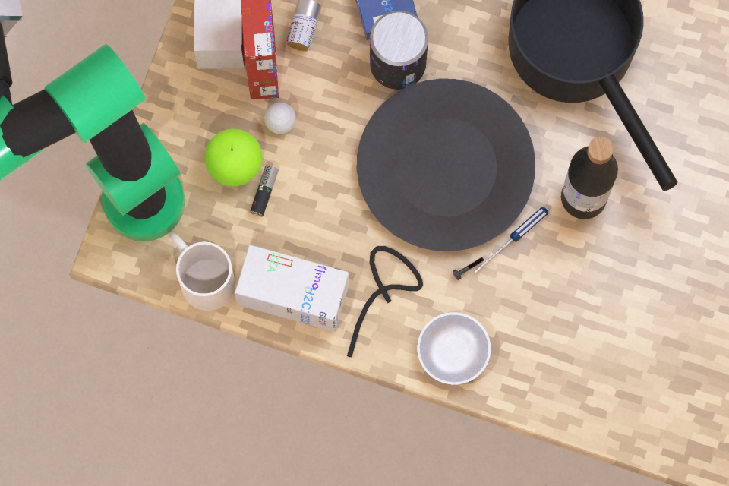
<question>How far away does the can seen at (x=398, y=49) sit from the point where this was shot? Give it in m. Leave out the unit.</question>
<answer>3.12</answer>
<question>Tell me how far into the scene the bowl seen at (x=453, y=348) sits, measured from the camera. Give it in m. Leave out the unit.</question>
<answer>3.14</answer>
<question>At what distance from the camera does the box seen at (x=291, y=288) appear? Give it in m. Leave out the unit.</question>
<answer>3.09</answer>
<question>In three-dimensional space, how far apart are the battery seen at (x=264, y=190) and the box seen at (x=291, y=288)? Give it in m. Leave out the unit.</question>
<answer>0.15</answer>
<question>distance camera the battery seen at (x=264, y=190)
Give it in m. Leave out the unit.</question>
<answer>3.17</answer>
